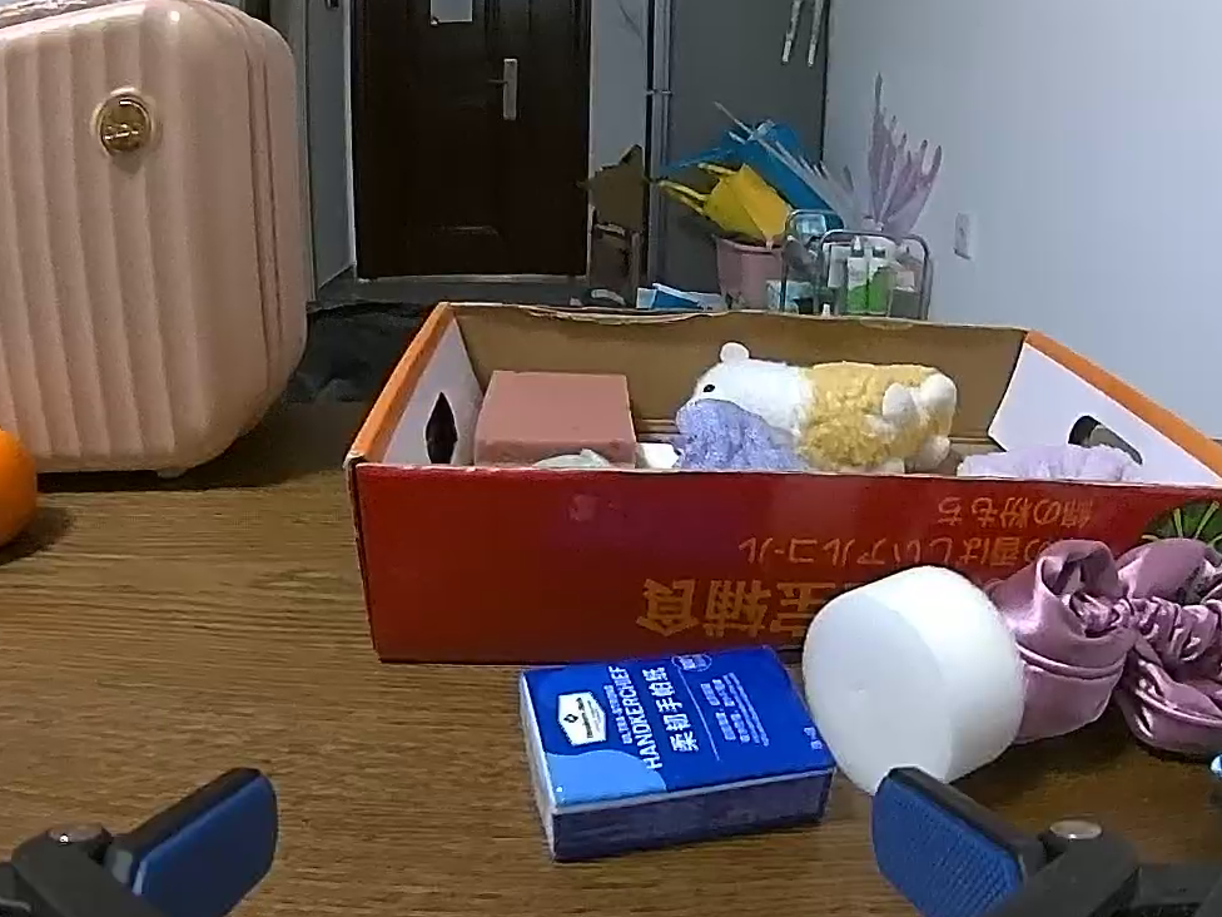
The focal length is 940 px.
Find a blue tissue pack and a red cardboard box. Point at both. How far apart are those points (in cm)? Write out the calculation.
Blue tissue pack: pixel (690, 747), depth ≈ 23.0 cm
Red cardboard box: pixel (488, 565), depth ≈ 28.7 cm
Gap across the image ≈ 7.1 cm
Depth gap = 28.7 − 23.0 = 5.7 cm
Straight-line distance = √(gap across the image² + depth gap²) = √(7.1² + 5.7²) = 9.1 cm
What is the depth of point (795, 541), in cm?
28.3
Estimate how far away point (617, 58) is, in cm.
417.0
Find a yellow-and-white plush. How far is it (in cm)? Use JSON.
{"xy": [857, 419], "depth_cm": 40.5}
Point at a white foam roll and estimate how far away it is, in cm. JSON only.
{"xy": [912, 662], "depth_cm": 22.4}
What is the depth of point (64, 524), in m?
0.398
